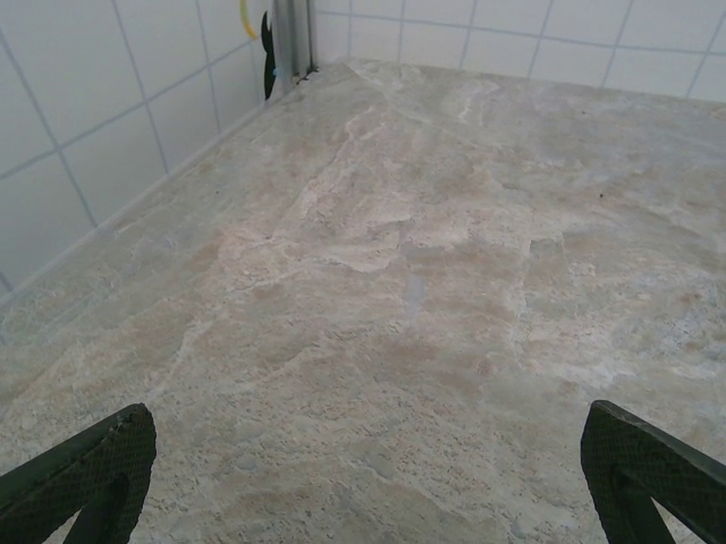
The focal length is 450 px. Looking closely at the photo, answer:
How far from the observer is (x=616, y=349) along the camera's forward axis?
0.633ft

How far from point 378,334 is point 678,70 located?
0.443m

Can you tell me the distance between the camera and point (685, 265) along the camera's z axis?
23.5 cm

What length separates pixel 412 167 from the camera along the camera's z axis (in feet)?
1.025

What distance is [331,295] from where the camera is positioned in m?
0.217

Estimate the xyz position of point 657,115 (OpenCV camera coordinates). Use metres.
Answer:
(0.261, -0.140, 0.388)

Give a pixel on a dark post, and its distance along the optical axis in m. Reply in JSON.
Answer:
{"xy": [285, 45], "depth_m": 0.503}

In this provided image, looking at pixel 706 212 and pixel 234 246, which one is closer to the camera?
pixel 234 246

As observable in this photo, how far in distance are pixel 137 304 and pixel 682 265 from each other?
280mm

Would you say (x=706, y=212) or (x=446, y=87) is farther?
(x=446, y=87)

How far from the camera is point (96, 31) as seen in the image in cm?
28.9

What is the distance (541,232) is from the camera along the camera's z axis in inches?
10.08

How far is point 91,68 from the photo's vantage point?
0.957 feet

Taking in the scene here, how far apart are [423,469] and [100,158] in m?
0.303

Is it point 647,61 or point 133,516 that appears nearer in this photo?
point 133,516

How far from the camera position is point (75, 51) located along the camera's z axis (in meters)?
0.278

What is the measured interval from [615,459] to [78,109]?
34.4 centimetres

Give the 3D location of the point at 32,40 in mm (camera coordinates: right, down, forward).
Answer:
(-189, -134, 253)
